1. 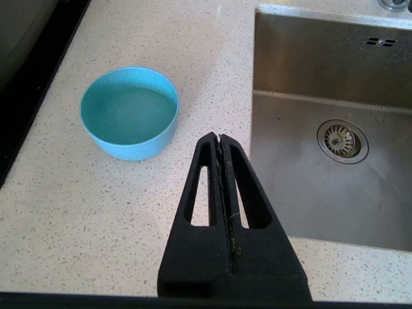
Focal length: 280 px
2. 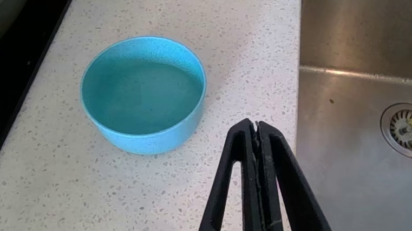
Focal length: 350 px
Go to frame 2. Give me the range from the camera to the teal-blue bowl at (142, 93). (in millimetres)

about 378 millimetres

